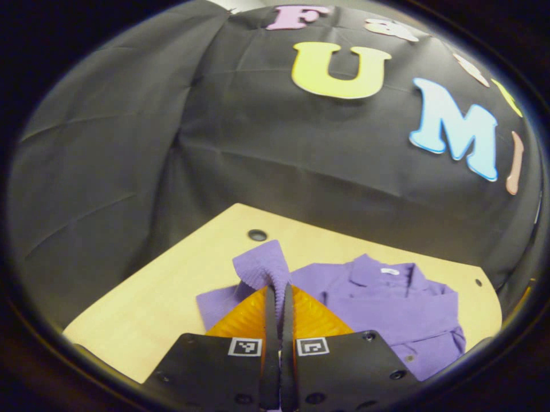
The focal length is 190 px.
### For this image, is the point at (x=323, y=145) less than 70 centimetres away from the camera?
Yes.

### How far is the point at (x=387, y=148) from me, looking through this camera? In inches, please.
16.0 inches.

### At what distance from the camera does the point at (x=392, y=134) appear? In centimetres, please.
38.3 centimetres.

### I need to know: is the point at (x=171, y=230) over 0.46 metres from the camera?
Yes.

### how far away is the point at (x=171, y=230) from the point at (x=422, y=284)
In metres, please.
1.035 metres.

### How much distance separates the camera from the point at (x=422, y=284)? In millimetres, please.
324 millimetres.

